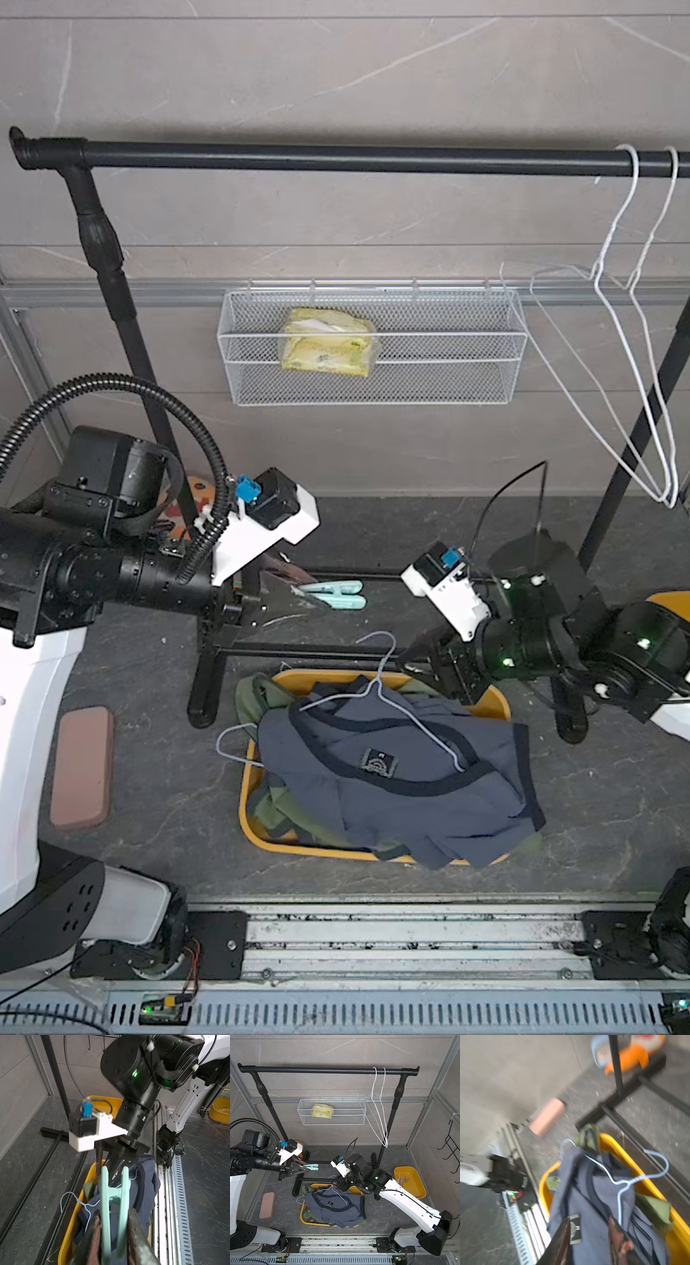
Q1. How far does the arm still need to advance before the fingertips are even with the yellow bin near x=680, y=1234 in cm? Number only.
A1. 10.3

Q2. how much do we shift the wrist sideways to center the fingers on the yellow bin near x=680, y=1234
(Unit: cm) Number only. Use signs: + is left.
A2. -18.1

Q3. up or down, tool frame, gripper line to the yellow bin near x=680, y=1234, how far
(Unit: cm) Number only. Count up as positive.
A3. -17.3

